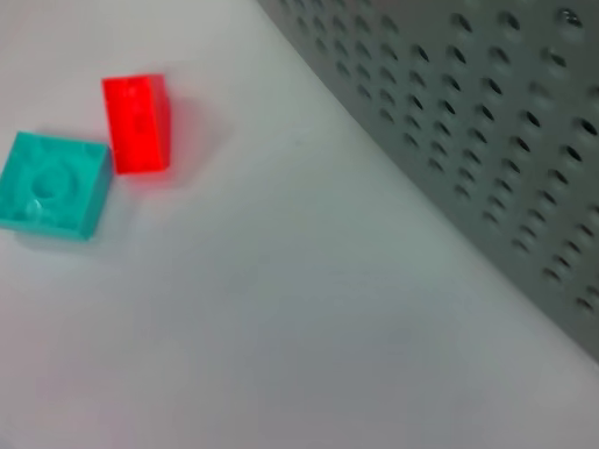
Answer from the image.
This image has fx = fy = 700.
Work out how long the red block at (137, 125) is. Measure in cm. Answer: 3.2
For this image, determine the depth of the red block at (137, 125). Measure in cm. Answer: 22.7
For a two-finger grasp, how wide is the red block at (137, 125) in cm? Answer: 2.1
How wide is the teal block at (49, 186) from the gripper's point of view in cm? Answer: 3.3
